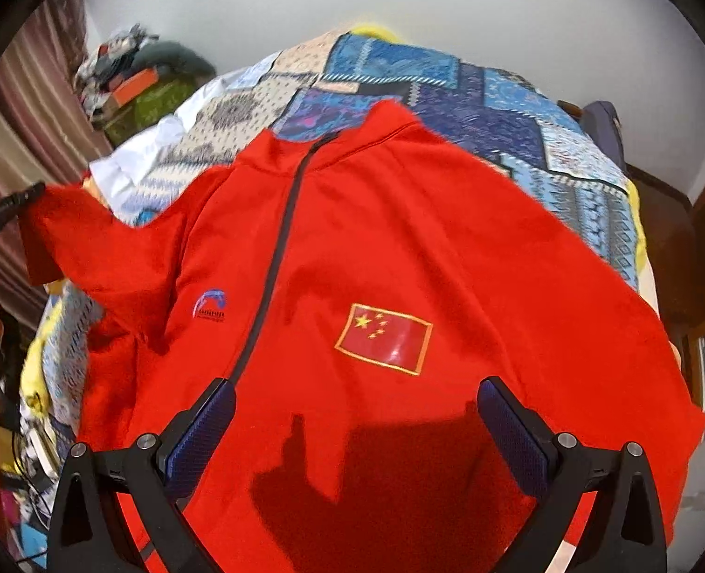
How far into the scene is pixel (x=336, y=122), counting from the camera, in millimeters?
~414 mm
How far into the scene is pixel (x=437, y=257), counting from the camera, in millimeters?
~197 mm
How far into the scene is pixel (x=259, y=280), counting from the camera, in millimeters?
~253 mm
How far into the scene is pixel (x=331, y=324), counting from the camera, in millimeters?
~205 mm
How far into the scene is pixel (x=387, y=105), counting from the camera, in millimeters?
~253 mm
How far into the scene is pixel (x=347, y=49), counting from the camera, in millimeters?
~444 mm
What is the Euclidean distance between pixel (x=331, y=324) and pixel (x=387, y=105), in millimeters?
~227 mm
